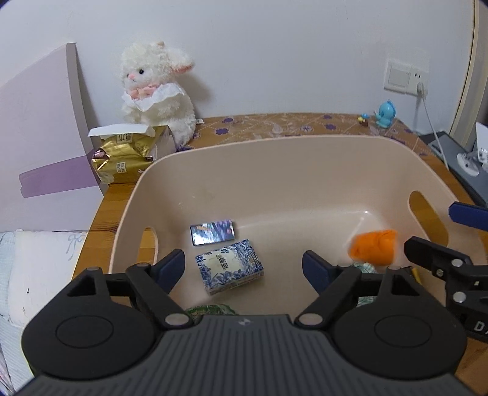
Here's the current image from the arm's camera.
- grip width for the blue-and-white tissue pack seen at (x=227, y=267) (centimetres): 6.2
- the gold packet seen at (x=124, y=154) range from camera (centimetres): 35.3
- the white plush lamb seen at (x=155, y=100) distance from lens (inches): 14.4
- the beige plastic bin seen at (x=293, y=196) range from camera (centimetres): 27.6
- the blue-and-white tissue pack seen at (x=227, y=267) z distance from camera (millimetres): 232
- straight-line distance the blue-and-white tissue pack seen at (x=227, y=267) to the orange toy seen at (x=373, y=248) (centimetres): 16.3
